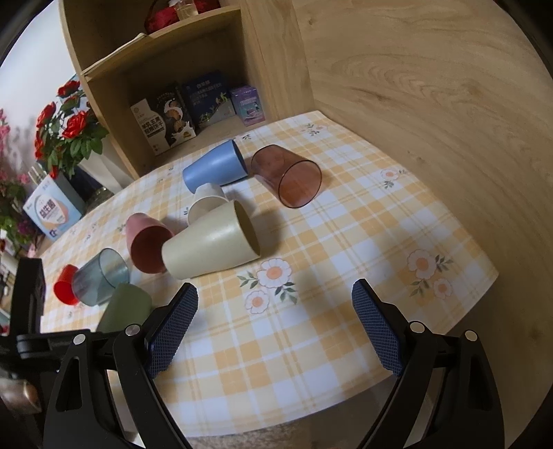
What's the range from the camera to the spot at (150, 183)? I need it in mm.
About 479 mm.
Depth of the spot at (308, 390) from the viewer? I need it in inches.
About 5.9 in.
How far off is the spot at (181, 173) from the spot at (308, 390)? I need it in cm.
About 48.9 cm.
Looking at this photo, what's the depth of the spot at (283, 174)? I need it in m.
About 0.253 m.
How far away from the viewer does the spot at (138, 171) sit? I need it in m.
About 0.513 m.
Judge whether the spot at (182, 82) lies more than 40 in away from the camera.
No.
